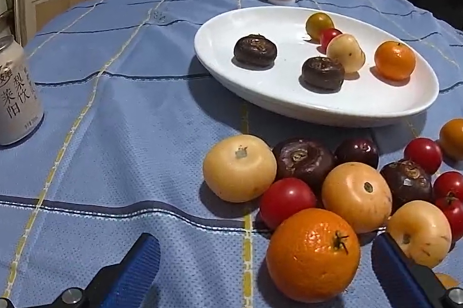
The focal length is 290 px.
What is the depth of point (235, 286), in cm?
14.0
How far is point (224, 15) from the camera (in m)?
0.310
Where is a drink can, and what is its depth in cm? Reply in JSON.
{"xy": [19, 105], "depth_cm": 18.1}
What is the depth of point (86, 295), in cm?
6.9
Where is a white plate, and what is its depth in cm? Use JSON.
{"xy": [364, 101], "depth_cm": 25.5}
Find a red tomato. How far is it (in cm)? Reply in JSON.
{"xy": [291, 194], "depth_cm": 15.5}
